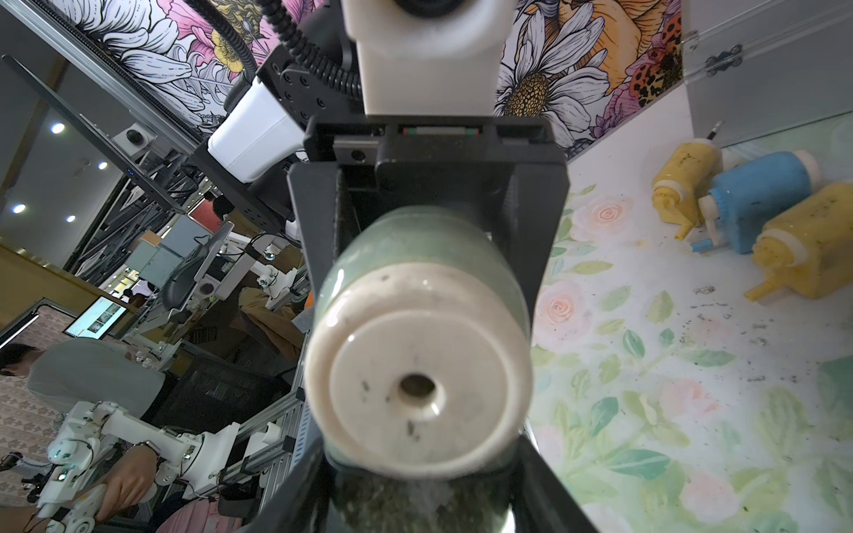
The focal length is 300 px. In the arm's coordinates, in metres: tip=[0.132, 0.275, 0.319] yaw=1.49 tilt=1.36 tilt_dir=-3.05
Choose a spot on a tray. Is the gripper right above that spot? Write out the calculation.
Tray: pixel (416, 505)
Going straight down, the gripper lands at: (420, 448)
Gap right in the image ≈ 0.007 m
Gap up in the image ≈ -0.016 m
Image right, in the arm's axes = (cos(yaw), sin(yaw)) = (cos(1.49), sin(1.49)) = (0.081, 0.997)
Image up, in the arm's axes = (-sin(yaw), cos(yaw)) = (-0.997, 0.081)
Move = gap right · image right + gap up · image up = 0.007 · (0.081, 0.997) + (-0.016) · (-0.997, 0.081) = (0.017, 0.006) m
New position = tip + move = (0.132, 0.275) + (0.017, 0.006) = (0.149, 0.281) m
Distance to move = √(0.017² + 0.006²) = 0.018 m
Lined up (within 0.02 m)? 0.018 < 0.02, so yes
